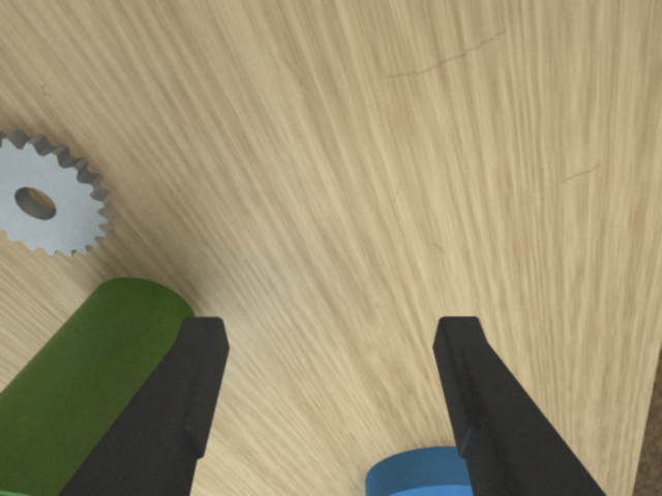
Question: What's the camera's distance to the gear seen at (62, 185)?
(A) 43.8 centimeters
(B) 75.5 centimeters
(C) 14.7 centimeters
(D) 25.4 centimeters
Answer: (C)

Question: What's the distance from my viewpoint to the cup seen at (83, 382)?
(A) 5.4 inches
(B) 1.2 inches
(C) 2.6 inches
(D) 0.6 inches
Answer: (A)

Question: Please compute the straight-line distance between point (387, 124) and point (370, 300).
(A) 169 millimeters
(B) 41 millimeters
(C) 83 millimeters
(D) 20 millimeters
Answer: (C)

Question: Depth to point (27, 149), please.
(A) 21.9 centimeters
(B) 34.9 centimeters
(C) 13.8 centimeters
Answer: (C)

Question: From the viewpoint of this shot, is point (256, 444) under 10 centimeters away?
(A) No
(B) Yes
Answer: (A)

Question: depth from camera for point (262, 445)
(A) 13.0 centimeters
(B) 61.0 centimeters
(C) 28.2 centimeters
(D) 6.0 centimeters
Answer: (C)

